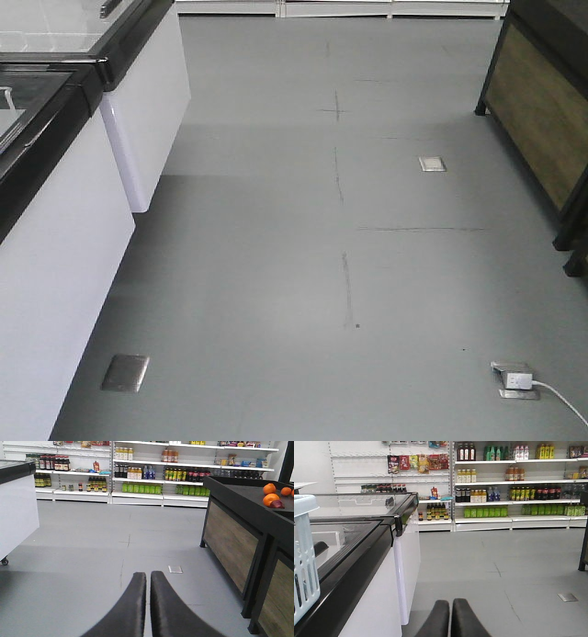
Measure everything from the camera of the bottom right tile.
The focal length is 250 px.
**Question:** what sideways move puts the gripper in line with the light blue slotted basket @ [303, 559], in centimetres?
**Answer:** 19.3 centimetres left

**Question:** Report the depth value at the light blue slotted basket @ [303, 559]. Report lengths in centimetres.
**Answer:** 34.0 centimetres

